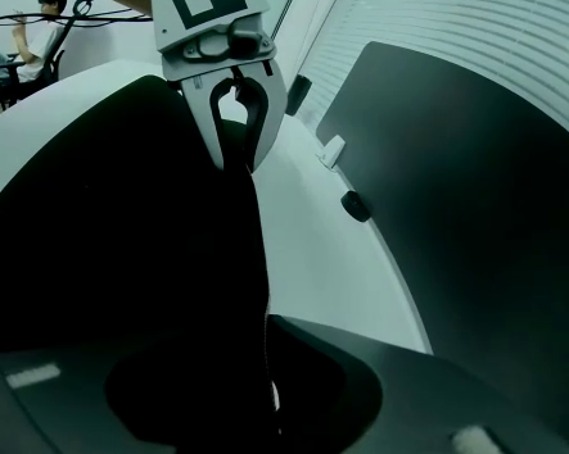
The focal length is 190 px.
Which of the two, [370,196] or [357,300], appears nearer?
[357,300]

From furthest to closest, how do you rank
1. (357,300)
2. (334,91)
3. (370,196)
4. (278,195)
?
(334,91) → (370,196) → (278,195) → (357,300)

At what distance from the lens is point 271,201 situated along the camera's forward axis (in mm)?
216

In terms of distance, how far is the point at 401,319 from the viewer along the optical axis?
19.9cm

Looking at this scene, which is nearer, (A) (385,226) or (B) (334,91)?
(A) (385,226)

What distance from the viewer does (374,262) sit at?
9.56 inches

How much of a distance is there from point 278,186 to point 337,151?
18.1 cm

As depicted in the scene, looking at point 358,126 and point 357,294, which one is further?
point 358,126

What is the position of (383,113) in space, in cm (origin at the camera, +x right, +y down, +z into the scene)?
(16.2, -17.5, 27.4)

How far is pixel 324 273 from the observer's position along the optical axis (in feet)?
0.606

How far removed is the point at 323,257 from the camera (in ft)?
0.653

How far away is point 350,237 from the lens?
0.249 metres

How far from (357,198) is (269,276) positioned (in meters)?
0.216

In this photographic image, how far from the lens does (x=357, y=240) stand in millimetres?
255

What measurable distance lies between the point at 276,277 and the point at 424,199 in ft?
0.654

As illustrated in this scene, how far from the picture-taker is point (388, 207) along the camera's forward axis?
0.262 metres

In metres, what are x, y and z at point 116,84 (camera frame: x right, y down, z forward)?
(-0.318, -0.290, 0.239)

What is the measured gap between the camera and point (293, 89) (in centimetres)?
48.3

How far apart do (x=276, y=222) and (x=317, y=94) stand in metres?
0.501

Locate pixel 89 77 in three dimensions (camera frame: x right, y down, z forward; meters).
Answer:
(-0.388, -0.319, 0.213)

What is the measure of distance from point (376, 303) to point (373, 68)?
1.246 feet

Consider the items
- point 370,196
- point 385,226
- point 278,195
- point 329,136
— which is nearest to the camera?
point 278,195
